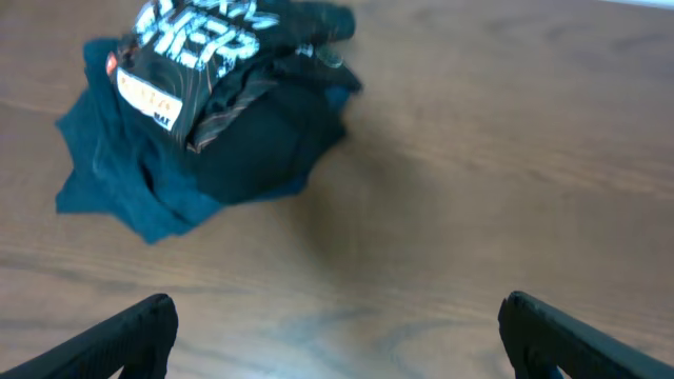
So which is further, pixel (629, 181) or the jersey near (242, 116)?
Pixel (629, 181)
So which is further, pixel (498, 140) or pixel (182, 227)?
Pixel (498, 140)
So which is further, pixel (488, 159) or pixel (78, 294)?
Pixel (488, 159)
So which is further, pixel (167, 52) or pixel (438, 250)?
Pixel (438, 250)
